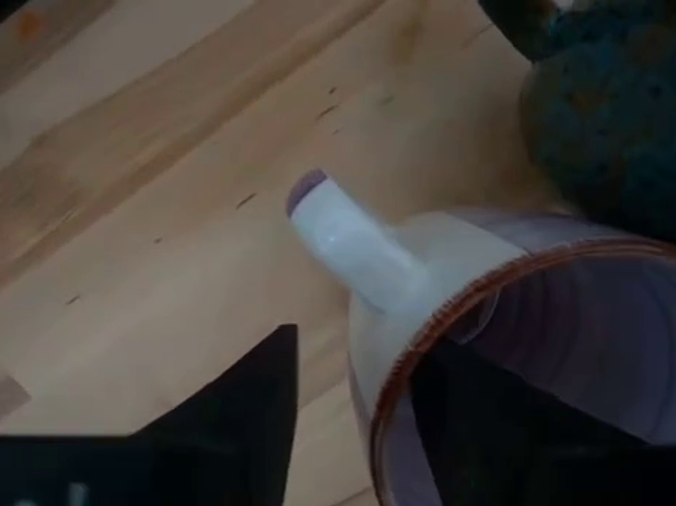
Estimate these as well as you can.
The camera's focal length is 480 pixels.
For someone facing the camera, would it be right to tell them the mug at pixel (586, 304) is on their left compared to the handle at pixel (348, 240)? Answer: yes
If the handle shifted slightly left in the frame, would the horizontal distance between the handle and the mug shrink? Answer: no
